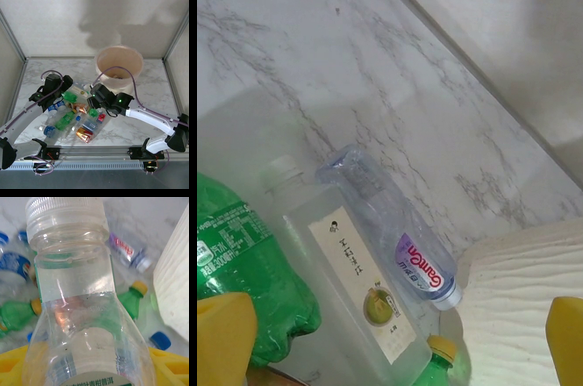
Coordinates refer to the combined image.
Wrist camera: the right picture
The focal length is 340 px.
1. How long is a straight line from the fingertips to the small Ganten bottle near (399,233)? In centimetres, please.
20.3 cm.
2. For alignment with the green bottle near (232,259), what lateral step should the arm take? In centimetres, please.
Left by 10.1 cm.
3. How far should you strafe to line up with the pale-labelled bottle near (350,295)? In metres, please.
Left by 0.037 m.
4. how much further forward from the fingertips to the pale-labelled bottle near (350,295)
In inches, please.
4.6 in.
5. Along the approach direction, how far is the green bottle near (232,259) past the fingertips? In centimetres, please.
9.0 cm.
